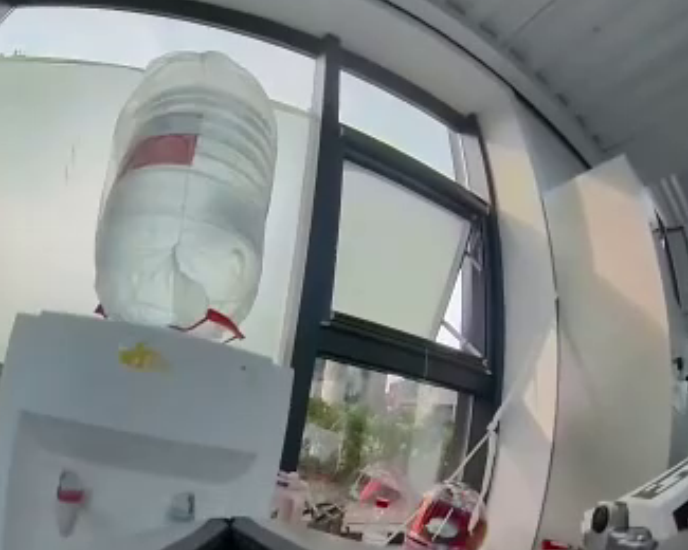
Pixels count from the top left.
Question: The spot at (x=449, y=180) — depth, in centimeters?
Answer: 164.2 cm.

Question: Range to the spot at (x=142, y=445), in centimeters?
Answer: About 21.9 cm from the camera.

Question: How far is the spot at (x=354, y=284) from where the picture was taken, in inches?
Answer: Depth: 48.7 in.

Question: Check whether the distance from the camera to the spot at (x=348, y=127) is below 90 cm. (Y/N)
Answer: N.

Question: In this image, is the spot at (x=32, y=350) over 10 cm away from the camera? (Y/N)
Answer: Y.

